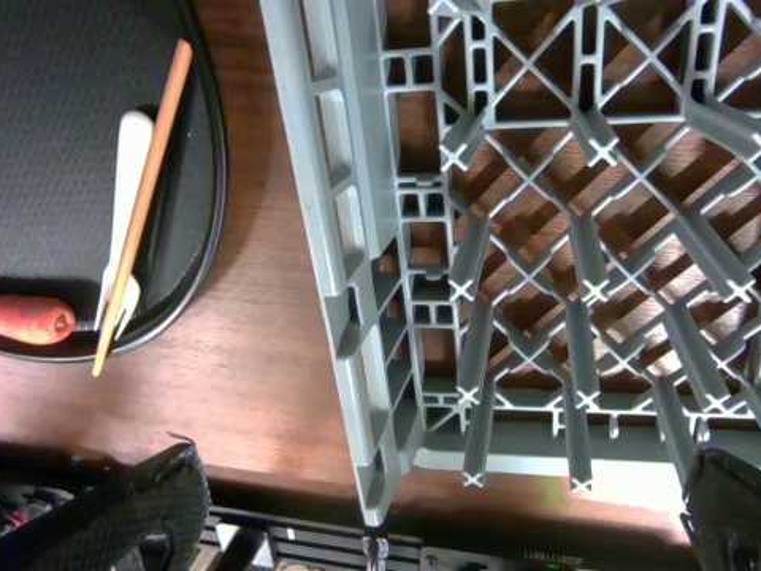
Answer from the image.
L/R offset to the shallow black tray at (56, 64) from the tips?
Probably 223 millimeters to the left.
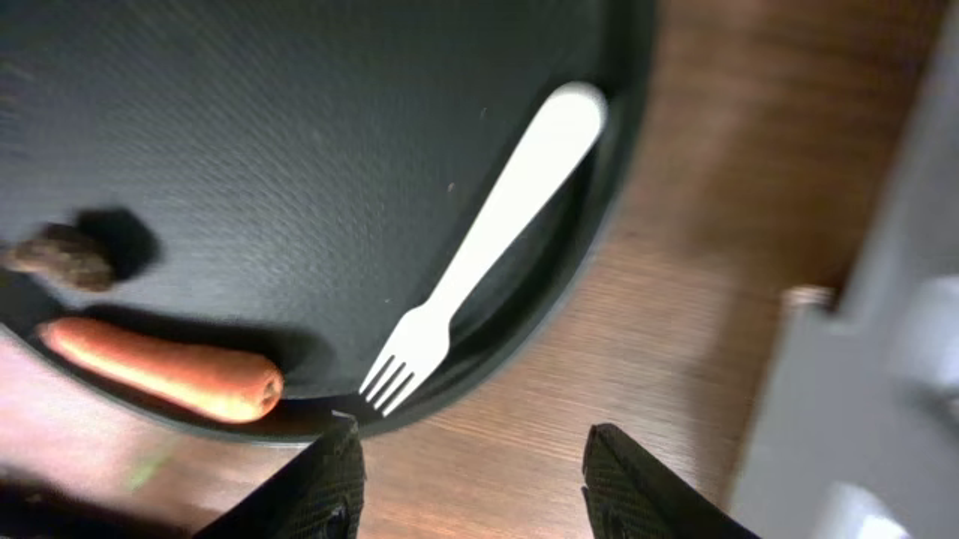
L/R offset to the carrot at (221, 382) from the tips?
Probably 114 millimeters to the left.
